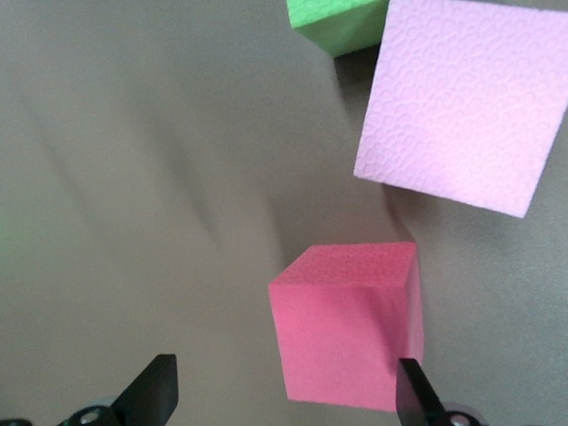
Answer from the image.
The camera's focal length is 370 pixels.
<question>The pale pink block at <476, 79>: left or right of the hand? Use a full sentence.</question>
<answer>To bring the tool in line with the pale pink block at <476, 79>, nudge it right.</answer>
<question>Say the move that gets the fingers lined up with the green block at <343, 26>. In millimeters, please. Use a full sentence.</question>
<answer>The gripper is lined up with the green block at <343, 26> once it moves 23 millimeters to the right and 144 millimeters up.</answer>
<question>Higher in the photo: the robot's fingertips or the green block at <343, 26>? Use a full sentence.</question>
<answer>In the photo, the green block at <343, 26> appears higher than the robot's fingertips.</answer>
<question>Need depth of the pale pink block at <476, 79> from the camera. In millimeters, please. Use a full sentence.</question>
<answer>The estimated depth of the pale pink block at <476, 79> from the camera is 117 millimeters.</answer>
